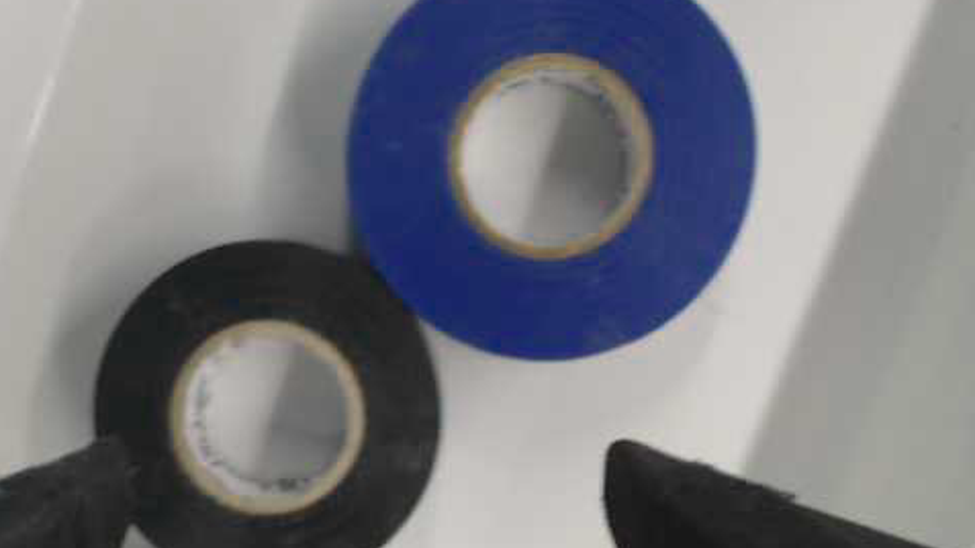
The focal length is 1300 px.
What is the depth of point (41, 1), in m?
0.253
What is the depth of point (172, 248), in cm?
26.0
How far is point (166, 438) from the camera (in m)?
0.241
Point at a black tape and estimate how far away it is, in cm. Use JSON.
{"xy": [221, 287], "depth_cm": 24.0}
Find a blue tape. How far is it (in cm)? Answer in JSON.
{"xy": [530, 1], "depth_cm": 23.2}
